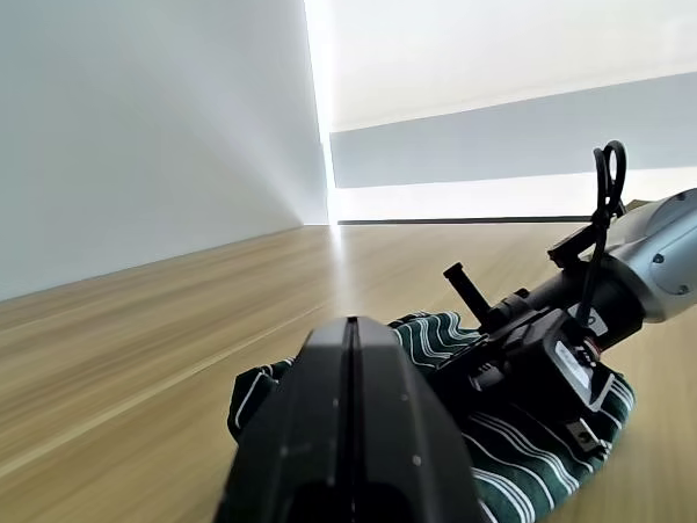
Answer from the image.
- depth reading for the shirt at pixel (x=527, y=472): 16 cm
- depth reading for point (x=445, y=339): 28 cm
- depth reading for point (x=253, y=450): 6 cm
- depth reading for point (x=568, y=383): 14 cm
- depth reading for point (x=456, y=33): 76 cm
- depth reading for point (x=421, y=203): 88 cm
- far object point (x=600, y=493) vs point (x=390, y=247): Point (x=390, y=247)
